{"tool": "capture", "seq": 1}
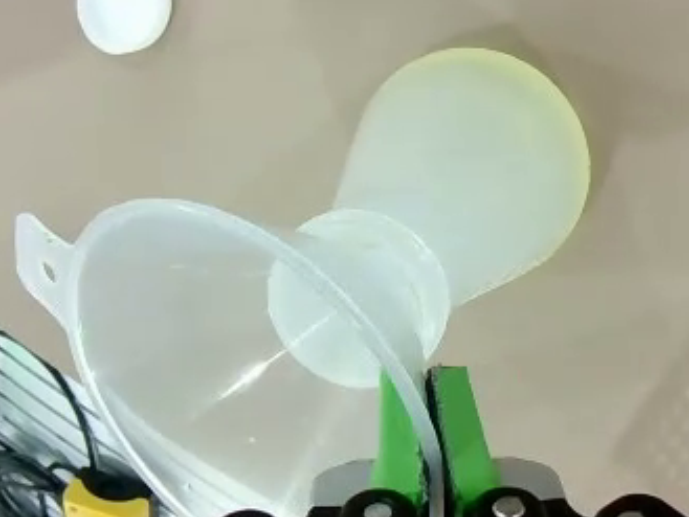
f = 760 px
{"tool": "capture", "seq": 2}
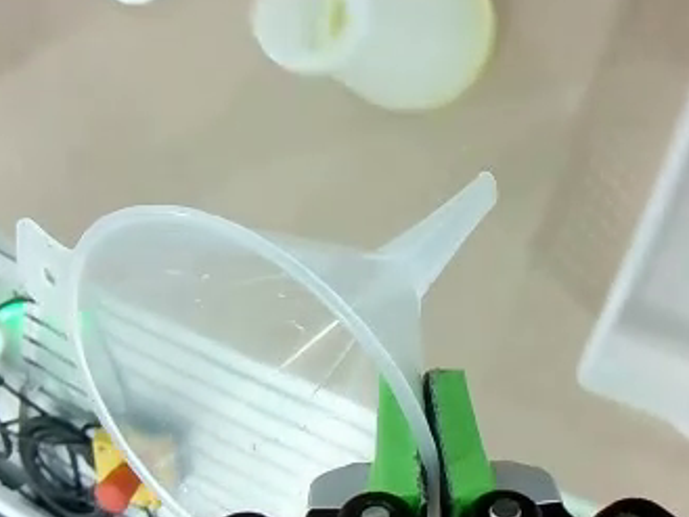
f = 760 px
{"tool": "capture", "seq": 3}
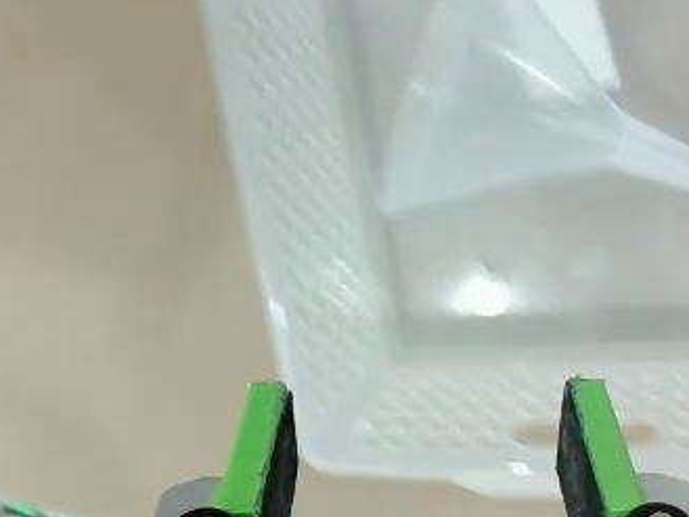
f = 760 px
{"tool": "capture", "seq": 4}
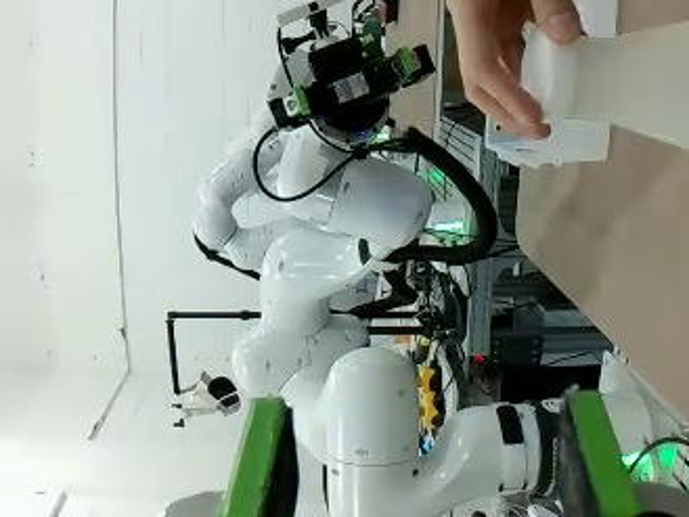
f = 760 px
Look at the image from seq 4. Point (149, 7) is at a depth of 448.1 cm.
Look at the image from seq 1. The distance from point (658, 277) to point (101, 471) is 57.6 cm.
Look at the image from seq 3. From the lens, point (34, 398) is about 46.6 cm away.
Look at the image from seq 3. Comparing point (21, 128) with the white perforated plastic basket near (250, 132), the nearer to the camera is the white perforated plastic basket near (250, 132).
